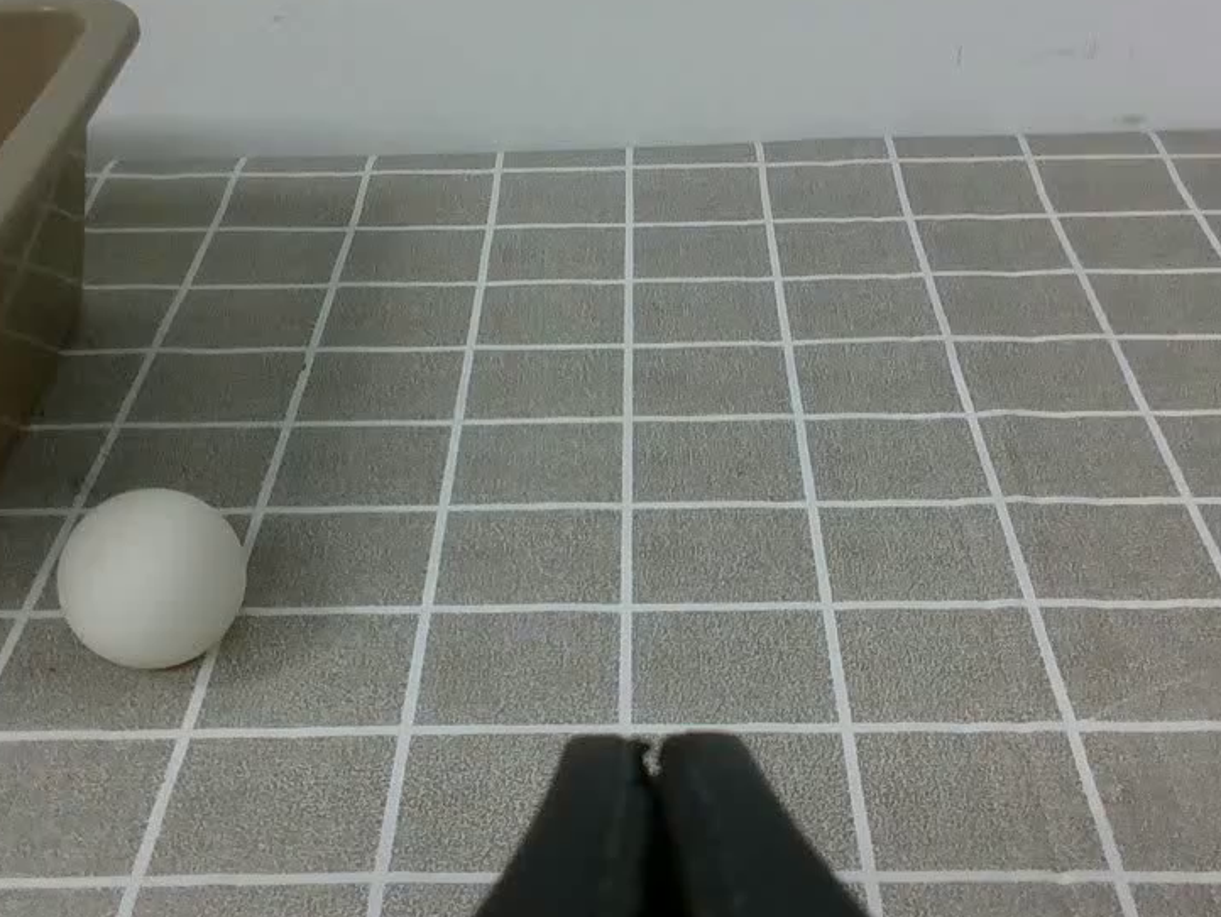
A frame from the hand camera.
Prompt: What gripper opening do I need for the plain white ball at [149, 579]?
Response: About 40mm.

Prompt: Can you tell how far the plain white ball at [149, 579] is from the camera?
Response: About 334mm.

